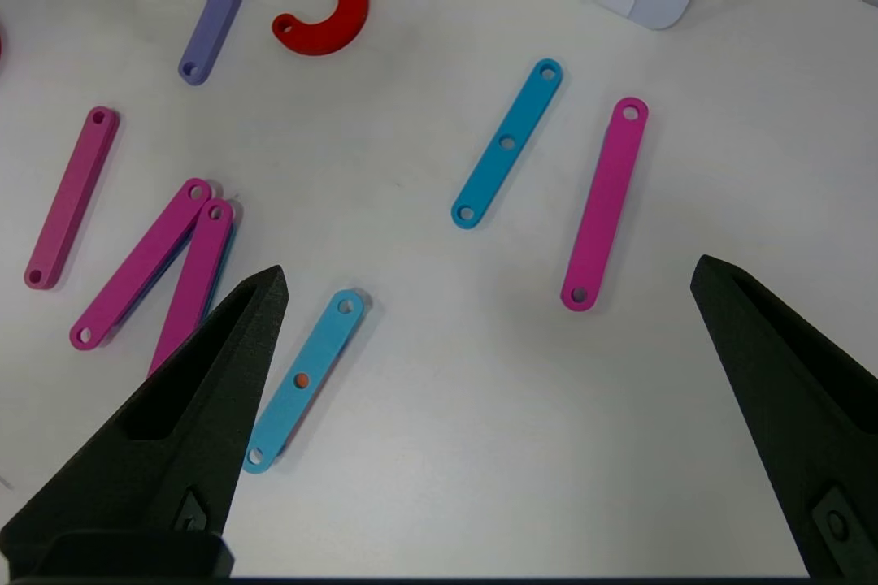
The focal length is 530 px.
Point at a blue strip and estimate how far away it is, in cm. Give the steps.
Location: (487, 179)
Edges: (459, 226), (556, 62)
Size in the image = √((556 − 459)² + (226 − 62)²) = 191 px
Real size ≈ 12.0 cm
Distance from the camera = focal length × real size / size in the image = 530 × 12.0 / 191 = 33.3 cm
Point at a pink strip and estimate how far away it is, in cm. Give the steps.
Location: (606, 200)
Edges: (574, 311), (634, 97)
Size in the image = √((634 − 574)² + (311 − 97)²) = 222 px
Real size ≈ 13.4 cm
Distance from the camera = focal length × real size / size in the image = 530 × 13.4 / 222 = 32.0 cm
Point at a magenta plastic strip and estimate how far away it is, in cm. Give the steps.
Location: (154, 250)
Edges: (78, 348), (207, 183)
Size in the image = √((207 − 78)² + (348 − 183)²) = 209 px
Real size ≈ 13.0 cm
Distance from the camera = focal length × real size / size in the image = 530 × 13.0 / 209 = 33.0 cm
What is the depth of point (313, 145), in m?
0.342
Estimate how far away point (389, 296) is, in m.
0.323
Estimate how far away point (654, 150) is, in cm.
32.1
